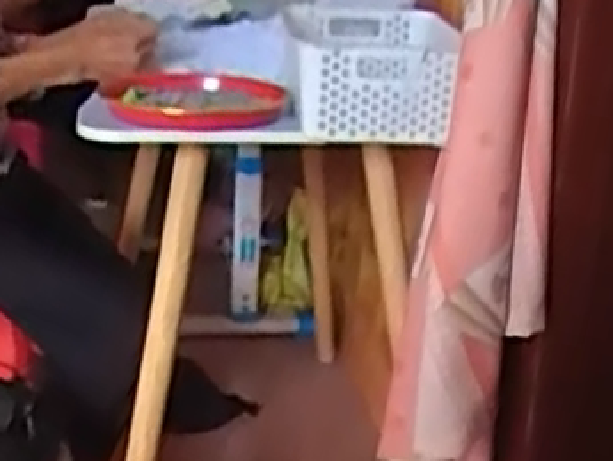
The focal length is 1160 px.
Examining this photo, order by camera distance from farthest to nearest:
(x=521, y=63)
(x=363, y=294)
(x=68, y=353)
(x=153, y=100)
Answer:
(x=363, y=294) > (x=68, y=353) > (x=153, y=100) > (x=521, y=63)

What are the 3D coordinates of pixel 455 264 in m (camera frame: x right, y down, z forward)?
(0.163, 0.037, 1.259)

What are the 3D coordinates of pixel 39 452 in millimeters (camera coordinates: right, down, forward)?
(-328, 274, 1450)

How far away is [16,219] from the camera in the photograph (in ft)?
5.406

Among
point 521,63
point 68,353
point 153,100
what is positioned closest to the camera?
point 521,63

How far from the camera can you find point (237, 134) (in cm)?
133.9

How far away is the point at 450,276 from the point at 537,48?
26.1 centimetres

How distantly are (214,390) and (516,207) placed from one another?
42.89 inches

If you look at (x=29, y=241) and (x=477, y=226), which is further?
(x=29, y=241)

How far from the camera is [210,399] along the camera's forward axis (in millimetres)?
2217

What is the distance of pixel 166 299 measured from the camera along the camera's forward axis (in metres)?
1.540

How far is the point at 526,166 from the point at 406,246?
0.257 metres

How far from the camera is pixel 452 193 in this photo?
1265 millimetres

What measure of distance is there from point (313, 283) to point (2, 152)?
1.004m

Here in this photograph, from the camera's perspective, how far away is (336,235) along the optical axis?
98.40 inches

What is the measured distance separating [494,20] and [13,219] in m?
0.753

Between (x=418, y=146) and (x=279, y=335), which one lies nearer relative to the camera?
(x=418, y=146)

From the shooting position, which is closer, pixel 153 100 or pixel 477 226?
pixel 477 226

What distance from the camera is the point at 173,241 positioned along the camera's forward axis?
4.858 ft

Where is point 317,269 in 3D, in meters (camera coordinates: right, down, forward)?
(0.024, 0.084, 2.496)

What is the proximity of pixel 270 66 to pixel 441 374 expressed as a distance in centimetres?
51.6

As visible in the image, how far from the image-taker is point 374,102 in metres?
1.294

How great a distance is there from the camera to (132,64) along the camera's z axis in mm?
1509
